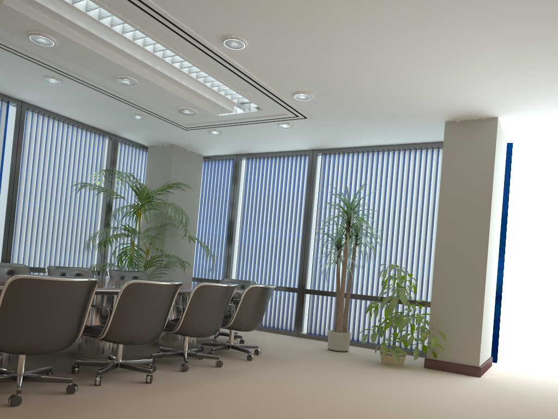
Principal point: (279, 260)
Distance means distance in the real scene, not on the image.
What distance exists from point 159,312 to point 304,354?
8.52ft

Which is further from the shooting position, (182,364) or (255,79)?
(255,79)

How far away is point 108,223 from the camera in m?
7.94

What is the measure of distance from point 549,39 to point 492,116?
1839 millimetres

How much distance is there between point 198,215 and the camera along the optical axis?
9.09 m

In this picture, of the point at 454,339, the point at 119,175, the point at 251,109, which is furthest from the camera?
the point at 119,175

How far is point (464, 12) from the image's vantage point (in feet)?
11.7

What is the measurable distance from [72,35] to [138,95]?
1785 mm

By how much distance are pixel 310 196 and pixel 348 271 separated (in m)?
1.50

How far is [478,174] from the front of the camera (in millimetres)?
5708

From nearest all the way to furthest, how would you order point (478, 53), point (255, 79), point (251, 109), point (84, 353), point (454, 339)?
point (478, 53) < point (84, 353) < point (255, 79) < point (454, 339) < point (251, 109)

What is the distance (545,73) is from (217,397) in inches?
161

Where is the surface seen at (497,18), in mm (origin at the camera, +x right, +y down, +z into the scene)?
(1637, -1813, 3605)

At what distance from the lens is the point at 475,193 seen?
5.71 m

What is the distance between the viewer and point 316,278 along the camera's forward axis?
7.81 meters

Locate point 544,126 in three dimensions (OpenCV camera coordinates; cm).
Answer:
(322, -162, 583)

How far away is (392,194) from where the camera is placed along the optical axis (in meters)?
7.23

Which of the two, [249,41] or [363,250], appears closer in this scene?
[249,41]

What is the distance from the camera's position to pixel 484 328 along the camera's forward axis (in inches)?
227

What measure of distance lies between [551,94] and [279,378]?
13.0 feet

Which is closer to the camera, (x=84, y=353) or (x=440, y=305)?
(x=84, y=353)

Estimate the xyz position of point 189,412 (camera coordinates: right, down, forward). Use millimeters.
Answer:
(-613, 1038, 3286)

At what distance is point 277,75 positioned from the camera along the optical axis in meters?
4.98
